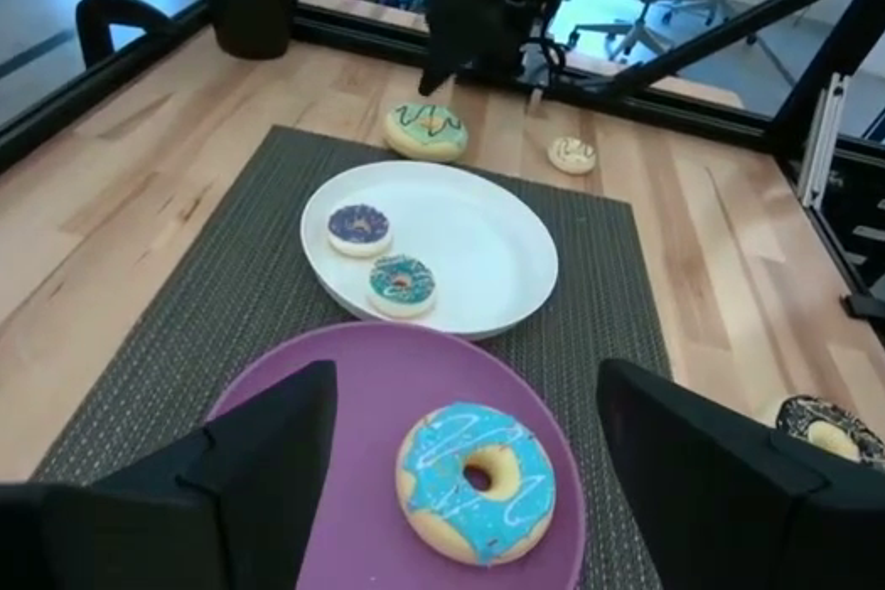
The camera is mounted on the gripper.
Question: How much space is there between your fingertips and the purple-blue iced donut at (359, 225)? Report lengths in centimeters.
Answer: 31.6 cm

Question: Is the tool tip left of the teal-green iced donut at (403, 282)?
Answer: nope

Question: What advance is still needed to bring the fingertips level with the teal-green iced donut at (403, 282)? Report lengths in centimeters.
Answer: 25.9 cm

